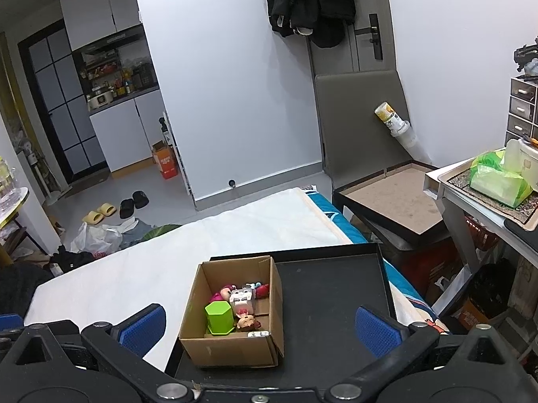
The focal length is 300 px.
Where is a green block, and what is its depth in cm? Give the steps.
Position in the image: (218, 317)
Opposite edges: (206, 320), (233, 316)
Apparent size = √((233 - 206)² + (320 - 316)²) = 27 px
Physical size ≈ 5.3 cm
Depth = focal length × physical size / apparent size = 300 × 5.3 / 27 = 58.9 cm
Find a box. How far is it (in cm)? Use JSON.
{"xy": [229, 350], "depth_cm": 45.8}
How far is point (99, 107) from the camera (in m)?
2.408
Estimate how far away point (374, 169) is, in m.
1.045
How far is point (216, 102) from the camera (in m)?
1.632
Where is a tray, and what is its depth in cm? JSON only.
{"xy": [330, 295], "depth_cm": 60.6}
